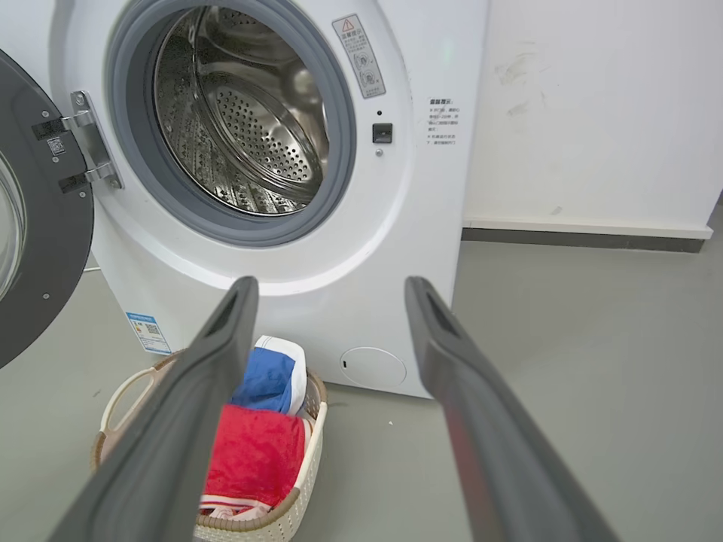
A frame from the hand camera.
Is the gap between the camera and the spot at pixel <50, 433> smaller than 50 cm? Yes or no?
no
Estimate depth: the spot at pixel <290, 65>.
Roughly 73.7 cm from the viewpoint.
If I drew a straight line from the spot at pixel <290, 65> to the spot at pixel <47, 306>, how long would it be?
Somewhere around 61.3 cm.
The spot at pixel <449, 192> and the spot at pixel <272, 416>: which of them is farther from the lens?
The spot at pixel <272, 416>.
